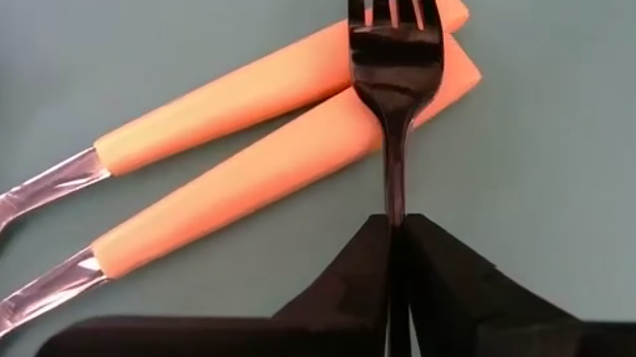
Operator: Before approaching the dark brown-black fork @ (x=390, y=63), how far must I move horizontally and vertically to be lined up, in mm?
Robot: left 1, then up 41
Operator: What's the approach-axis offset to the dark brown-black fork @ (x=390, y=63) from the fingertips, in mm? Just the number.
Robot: 16
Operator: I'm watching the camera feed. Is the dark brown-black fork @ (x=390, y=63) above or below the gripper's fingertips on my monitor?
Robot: above
